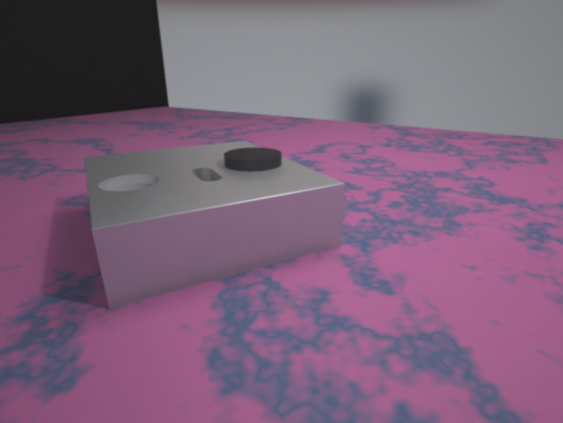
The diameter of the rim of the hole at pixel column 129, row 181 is 3.9 cm.
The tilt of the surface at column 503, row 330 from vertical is 90°.
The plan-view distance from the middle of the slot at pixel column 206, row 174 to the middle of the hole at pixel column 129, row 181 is 5.2 cm.
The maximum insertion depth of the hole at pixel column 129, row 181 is 0.7 cm.
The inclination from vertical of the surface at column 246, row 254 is 0°.
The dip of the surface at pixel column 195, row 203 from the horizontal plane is 0°.
